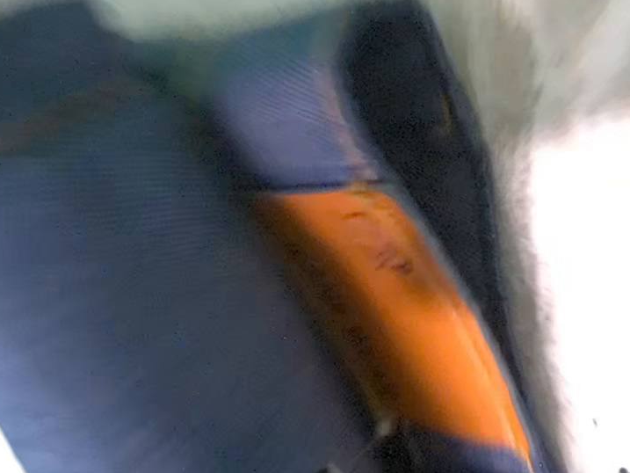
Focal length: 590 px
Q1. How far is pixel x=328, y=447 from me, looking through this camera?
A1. 131 mm from the camera.

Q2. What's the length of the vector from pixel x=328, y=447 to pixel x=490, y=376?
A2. Just about 36 mm.

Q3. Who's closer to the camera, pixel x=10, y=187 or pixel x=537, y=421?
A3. pixel x=10, y=187

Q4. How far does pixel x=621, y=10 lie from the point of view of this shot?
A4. About 93 mm from the camera.

